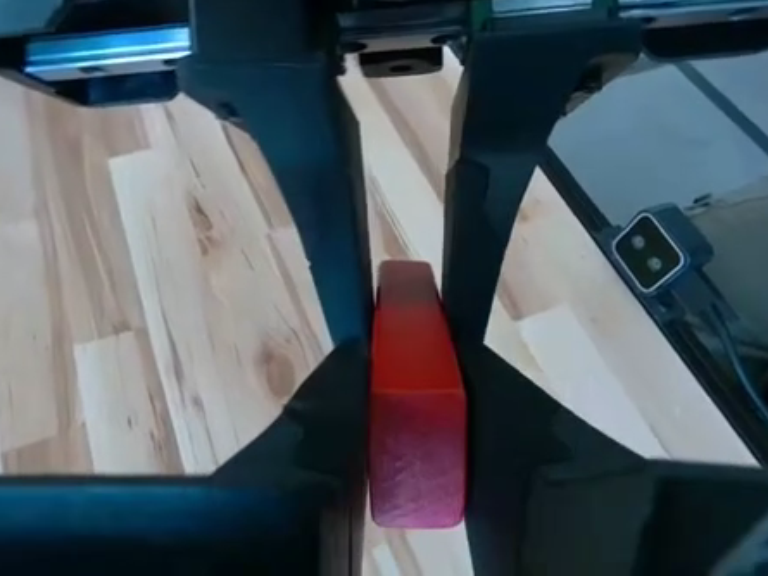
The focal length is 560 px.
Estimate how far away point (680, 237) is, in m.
0.356
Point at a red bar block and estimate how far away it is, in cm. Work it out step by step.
Pixel: (416, 388)
Edge pixels: (371, 394), (463, 394)
Apparent size = 463 − 371 = 92 px
True size ≈ 1.4 cm
Distance from the camera = focal length × true size / apparent size = 560 × 1.4 / 92 = 8.5 cm
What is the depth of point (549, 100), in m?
0.103
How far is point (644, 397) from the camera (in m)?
0.353
